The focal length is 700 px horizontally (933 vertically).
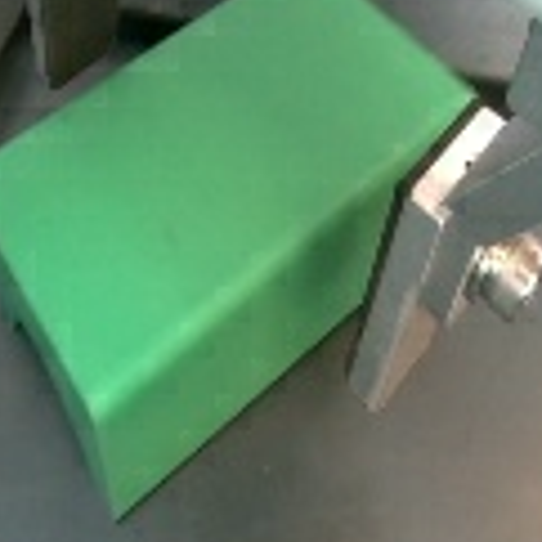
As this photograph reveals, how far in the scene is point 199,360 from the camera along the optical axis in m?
0.134

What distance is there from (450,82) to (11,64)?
0.434 feet

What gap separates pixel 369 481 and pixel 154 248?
61mm

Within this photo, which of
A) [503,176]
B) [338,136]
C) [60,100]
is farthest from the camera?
[60,100]

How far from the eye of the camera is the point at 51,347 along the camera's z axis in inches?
5.09

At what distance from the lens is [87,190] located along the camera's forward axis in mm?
144

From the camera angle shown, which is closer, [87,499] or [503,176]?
[503,176]

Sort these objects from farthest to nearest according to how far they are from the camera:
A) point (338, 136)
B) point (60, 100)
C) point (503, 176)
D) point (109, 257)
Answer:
point (60, 100), point (338, 136), point (109, 257), point (503, 176)

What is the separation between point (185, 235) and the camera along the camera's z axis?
140 mm

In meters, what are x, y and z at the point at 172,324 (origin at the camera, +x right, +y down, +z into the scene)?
(-0.018, 0.008, 0.129)

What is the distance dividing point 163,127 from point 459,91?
66 mm

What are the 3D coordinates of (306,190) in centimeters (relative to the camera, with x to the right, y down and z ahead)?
(0.7, -1.2, 14.8)

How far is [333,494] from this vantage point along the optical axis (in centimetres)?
15.4

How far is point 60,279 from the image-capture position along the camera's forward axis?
13.2 centimetres

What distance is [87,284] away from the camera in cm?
13.2

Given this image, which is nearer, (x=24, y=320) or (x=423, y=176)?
(x=423, y=176)

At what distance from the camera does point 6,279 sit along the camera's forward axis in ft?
0.472

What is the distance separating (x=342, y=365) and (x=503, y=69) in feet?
0.268

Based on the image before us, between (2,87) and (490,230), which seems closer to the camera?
(490,230)

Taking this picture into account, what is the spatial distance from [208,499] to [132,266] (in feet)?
0.142

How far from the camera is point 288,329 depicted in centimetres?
15.6

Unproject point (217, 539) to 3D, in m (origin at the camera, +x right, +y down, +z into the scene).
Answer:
(-0.011, 0.043, 0.147)

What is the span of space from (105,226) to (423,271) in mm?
61
